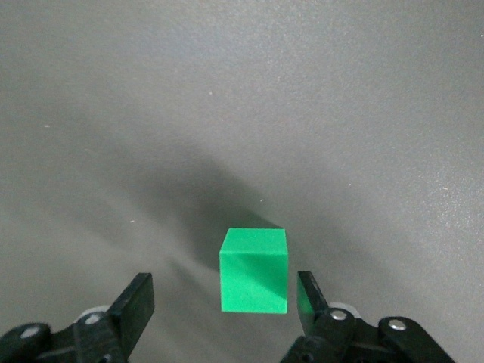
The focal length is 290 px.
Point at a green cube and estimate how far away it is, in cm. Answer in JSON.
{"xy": [253, 271], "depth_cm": 14.8}
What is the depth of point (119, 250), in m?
0.188
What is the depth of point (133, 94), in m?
0.167
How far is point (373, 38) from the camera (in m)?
0.153
